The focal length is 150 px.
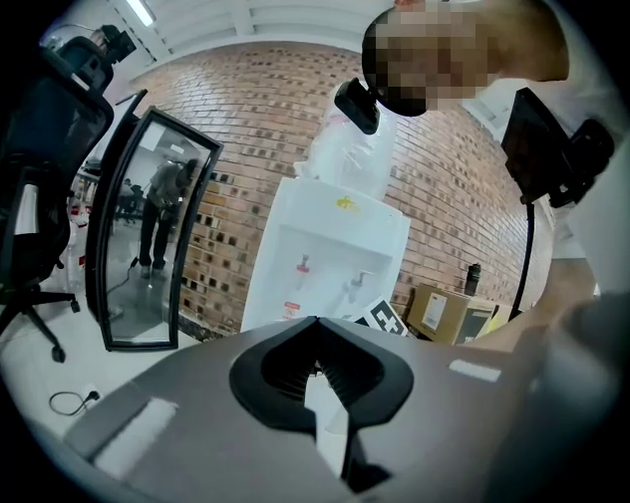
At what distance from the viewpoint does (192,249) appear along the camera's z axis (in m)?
0.67

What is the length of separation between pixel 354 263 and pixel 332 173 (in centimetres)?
22.7

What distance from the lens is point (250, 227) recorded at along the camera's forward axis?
0.68m

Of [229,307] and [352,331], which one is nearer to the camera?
[352,331]

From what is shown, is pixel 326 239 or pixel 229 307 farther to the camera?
pixel 229 307

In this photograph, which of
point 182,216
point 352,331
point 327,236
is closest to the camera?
point 352,331

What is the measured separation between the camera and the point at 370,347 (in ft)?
0.20

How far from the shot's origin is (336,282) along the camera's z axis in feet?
0.97

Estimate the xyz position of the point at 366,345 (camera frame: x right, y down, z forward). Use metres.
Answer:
(0.024, 0.045, 0.063)

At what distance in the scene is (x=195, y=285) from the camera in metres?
0.68

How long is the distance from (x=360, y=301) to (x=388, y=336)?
24.5cm

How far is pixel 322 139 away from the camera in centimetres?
33.5

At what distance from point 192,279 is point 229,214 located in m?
0.41

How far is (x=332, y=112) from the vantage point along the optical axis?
34.3cm

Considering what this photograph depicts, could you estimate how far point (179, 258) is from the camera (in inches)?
20.29

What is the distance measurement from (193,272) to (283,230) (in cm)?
72.5

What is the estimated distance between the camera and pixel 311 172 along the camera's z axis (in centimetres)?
35.2

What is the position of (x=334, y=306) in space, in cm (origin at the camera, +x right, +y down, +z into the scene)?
(4.1, 11.5, 30.3)

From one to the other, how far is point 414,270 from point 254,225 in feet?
2.81

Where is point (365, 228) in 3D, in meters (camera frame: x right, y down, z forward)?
(0.100, -0.045, 0.286)

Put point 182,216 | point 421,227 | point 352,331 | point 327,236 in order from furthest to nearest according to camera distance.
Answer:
point 421,227
point 182,216
point 327,236
point 352,331

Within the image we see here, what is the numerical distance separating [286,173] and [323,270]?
0.59 meters

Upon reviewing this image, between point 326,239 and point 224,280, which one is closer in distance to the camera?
point 326,239
